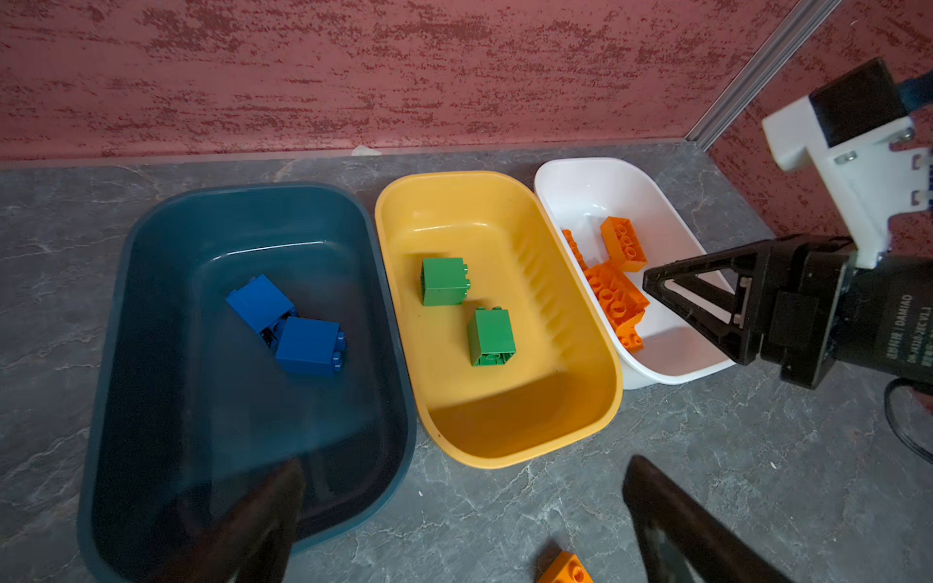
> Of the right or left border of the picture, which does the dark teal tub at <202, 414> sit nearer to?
left
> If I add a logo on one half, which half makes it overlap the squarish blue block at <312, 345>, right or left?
left
